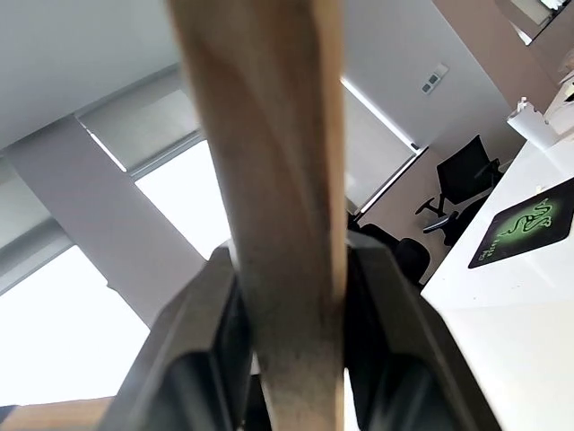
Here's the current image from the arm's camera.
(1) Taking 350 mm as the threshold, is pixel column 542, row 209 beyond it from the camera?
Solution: Yes.
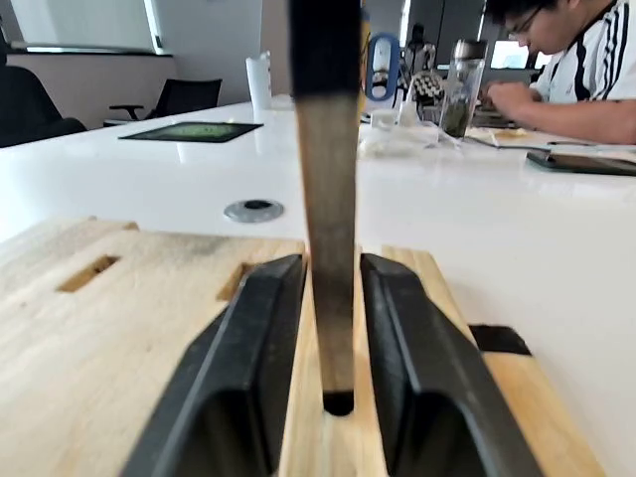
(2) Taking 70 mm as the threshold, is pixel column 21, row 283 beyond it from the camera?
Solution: Yes.
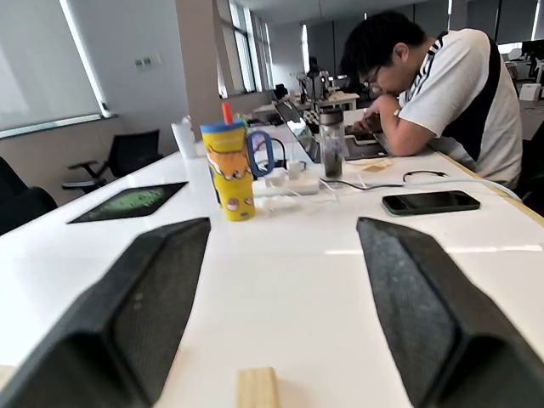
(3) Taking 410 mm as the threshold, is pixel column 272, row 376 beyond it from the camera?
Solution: No.
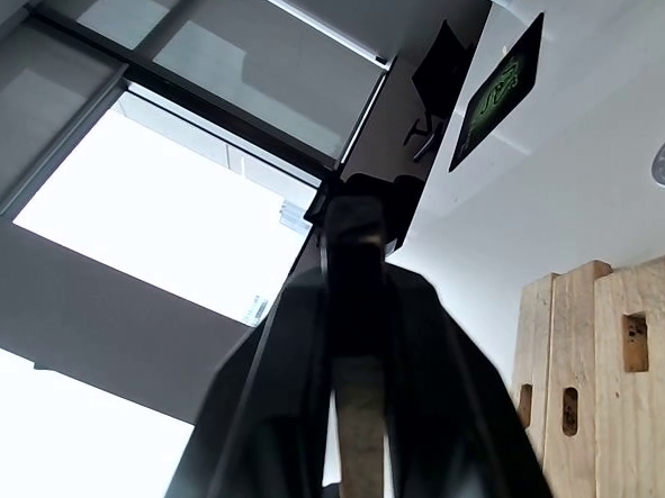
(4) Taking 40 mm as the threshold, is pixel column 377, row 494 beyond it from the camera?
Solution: Yes.
